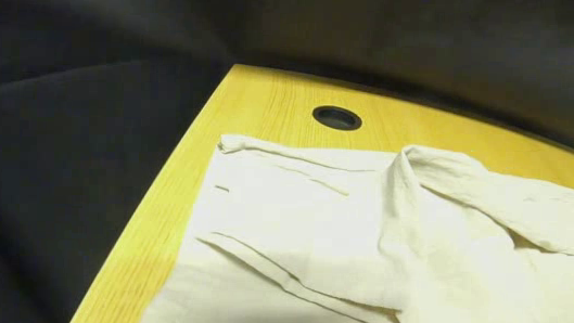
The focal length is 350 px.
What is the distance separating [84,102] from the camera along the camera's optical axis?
0.727 feet

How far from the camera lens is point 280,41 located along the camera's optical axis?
24.2 centimetres

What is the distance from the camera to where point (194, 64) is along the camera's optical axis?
9.68 inches

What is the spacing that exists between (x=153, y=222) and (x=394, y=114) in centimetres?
19.1

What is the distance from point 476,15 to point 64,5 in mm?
283

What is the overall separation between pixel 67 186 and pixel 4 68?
12.2 cm

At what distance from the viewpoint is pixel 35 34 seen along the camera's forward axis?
178mm

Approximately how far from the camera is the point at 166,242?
0.515 feet

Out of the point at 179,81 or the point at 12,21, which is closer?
the point at 12,21

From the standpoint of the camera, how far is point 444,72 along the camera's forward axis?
0.806 feet

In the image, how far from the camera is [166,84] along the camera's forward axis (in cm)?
24.6

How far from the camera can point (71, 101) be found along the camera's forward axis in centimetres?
21.6

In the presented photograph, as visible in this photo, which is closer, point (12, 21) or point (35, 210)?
point (12, 21)

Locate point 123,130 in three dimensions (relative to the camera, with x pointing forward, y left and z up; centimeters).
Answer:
(24.8, 12.6, 3.0)

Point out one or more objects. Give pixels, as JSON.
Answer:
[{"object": "trousers", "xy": [474, 282]}]

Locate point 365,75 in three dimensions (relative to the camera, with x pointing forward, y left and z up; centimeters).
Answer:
(26.1, -6.2, 7.7)

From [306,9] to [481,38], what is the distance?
0.131 metres
